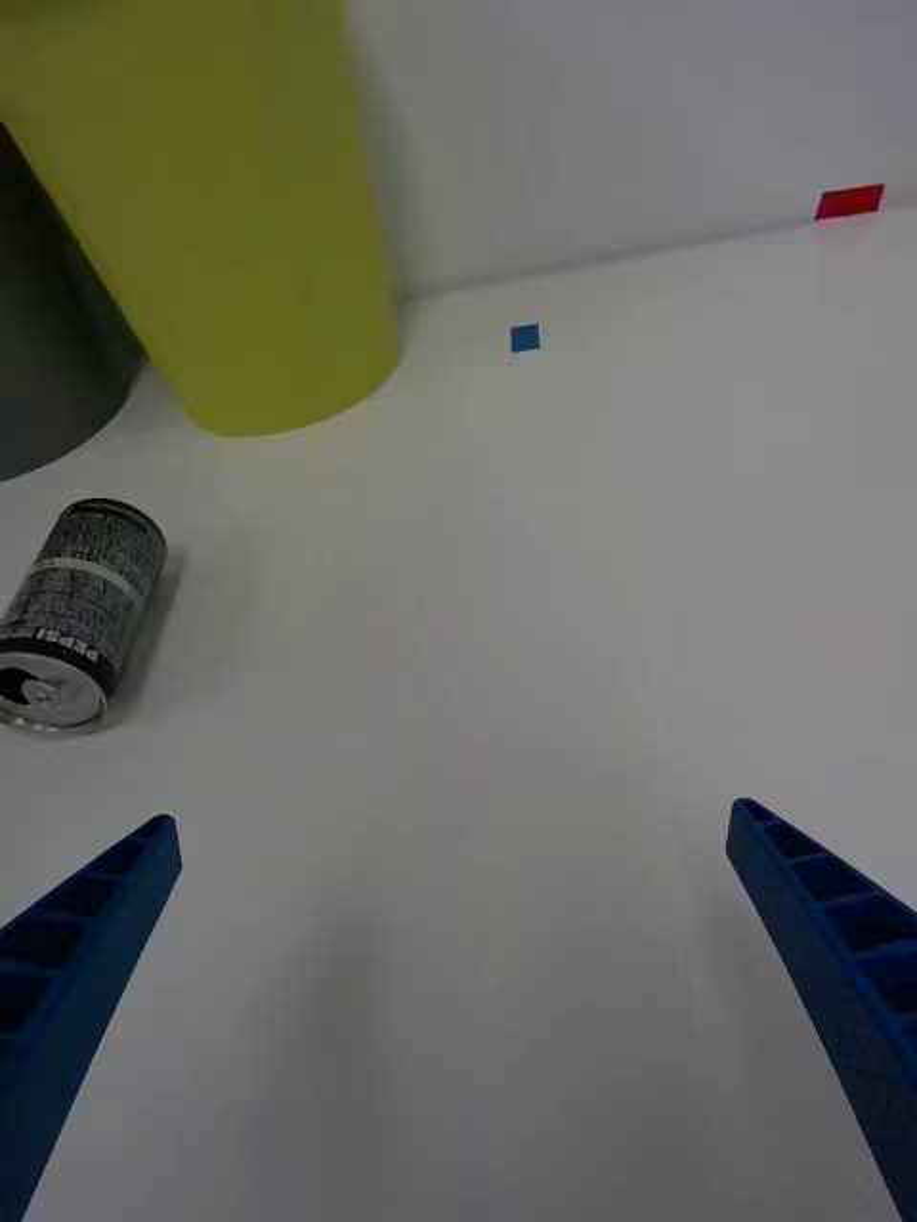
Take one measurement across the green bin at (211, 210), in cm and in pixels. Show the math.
Physical size ≈ 16.4 cm
Edge pixels: (72, 228), (369, 176)
Size in the image = √((369 - 72)² + (228 - 176)²) = 302 px
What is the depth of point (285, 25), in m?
0.337
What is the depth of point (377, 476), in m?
0.417
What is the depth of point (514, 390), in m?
0.456
